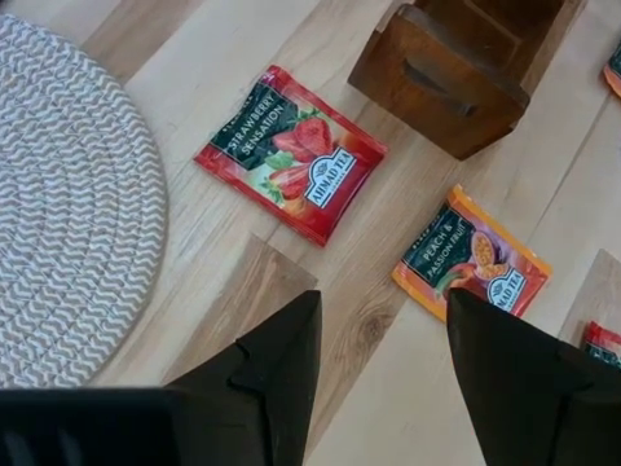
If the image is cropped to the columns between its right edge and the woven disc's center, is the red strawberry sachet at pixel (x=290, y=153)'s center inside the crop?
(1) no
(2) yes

(2) yes

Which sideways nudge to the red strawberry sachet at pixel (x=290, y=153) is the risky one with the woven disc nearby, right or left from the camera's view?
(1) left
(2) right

(1) left

